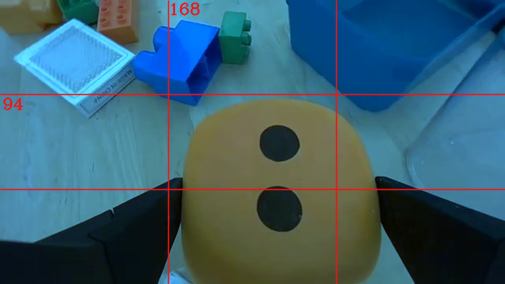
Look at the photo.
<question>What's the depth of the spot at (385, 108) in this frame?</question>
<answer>20.5 cm</answer>
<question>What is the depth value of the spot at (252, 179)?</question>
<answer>9.4 cm</answer>
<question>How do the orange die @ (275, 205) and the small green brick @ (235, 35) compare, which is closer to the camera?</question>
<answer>the orange die</answer>
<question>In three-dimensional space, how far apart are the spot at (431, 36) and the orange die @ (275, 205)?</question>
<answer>26.0 cm</answer>
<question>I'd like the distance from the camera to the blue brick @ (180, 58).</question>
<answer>20.1 cm</answer>
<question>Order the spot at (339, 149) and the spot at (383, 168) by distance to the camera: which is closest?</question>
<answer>the spot at (339, 149)</answer>
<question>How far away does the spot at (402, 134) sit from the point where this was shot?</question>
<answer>19.9 cm</answer>
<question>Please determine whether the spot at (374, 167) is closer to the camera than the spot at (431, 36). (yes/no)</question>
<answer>yes</answer>
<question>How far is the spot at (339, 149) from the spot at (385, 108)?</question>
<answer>13.0 cm</answer>
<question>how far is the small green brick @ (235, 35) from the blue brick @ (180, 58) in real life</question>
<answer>4.9 cm</answer>
